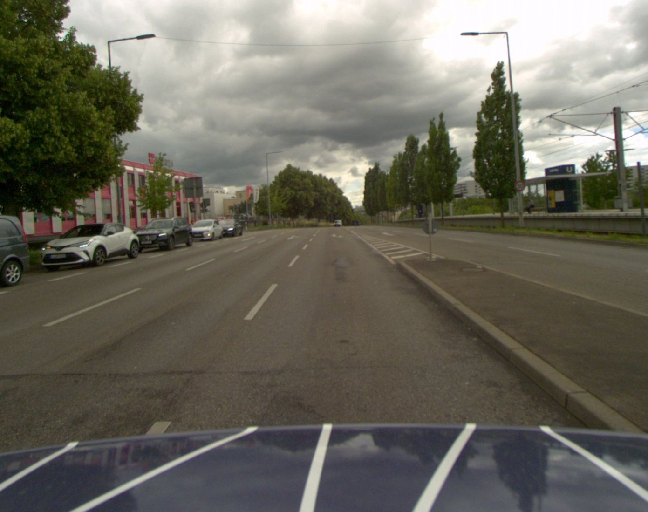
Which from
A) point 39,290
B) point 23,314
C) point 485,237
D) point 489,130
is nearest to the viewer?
point 23,314

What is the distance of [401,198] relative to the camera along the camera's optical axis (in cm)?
5220

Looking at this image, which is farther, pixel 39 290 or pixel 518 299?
pixel 39 290

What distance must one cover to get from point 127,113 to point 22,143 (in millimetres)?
4863

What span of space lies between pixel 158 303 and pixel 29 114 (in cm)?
1004

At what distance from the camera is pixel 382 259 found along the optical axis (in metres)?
13.9

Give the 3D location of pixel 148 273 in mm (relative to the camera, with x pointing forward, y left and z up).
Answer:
(12710, 5169, -484)

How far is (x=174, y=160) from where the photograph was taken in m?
54.7

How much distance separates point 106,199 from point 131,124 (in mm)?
24577

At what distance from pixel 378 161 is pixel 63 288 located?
68.4 m

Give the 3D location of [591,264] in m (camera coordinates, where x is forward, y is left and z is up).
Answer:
(11.18, -7.07, -0.19)

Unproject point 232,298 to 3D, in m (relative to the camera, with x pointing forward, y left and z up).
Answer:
(8.57, 1.80, -0.82)

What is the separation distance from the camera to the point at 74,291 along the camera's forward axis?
33.1 ft

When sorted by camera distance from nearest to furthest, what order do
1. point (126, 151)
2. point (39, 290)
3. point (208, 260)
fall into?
1. point (39, 290)
2. point (208, 260)
3. point (126, 151)

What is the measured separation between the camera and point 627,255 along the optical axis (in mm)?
12707

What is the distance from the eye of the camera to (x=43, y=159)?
548 inches

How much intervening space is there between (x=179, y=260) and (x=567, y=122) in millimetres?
23381

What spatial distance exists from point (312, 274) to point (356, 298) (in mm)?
3421

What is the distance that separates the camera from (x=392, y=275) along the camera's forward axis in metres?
10.7

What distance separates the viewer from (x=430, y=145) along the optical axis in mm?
35835

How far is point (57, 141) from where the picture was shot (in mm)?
14300

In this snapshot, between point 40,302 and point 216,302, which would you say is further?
point 40,302

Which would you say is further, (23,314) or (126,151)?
(126,151)
